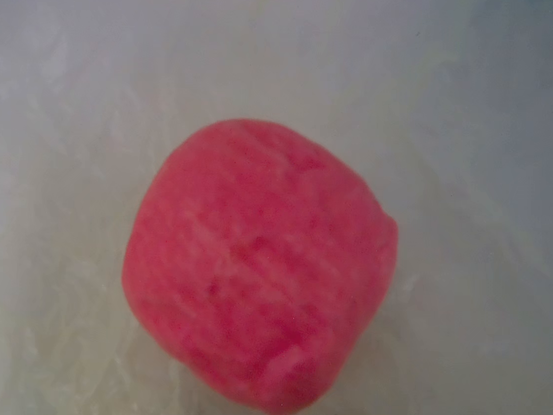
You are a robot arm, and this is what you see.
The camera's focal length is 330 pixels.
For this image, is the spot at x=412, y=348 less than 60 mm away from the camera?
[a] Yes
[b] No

b

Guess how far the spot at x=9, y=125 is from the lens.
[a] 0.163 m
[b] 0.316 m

a

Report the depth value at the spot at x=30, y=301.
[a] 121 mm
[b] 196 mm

a

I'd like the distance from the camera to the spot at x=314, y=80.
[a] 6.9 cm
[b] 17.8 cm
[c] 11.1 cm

b

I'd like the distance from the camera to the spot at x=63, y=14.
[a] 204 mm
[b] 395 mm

a

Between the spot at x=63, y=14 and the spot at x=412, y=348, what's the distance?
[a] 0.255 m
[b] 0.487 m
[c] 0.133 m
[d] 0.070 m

a

